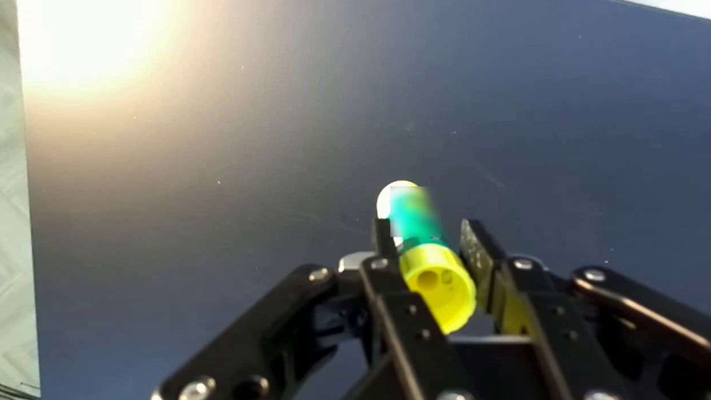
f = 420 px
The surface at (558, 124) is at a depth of 363 millimeters.
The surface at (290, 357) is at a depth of 104 millimeters.
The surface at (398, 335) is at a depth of 89 millimeters.
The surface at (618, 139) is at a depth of 362 millimeters.
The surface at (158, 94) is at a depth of 387 millimeters.
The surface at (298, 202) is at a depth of 410 millimeters.
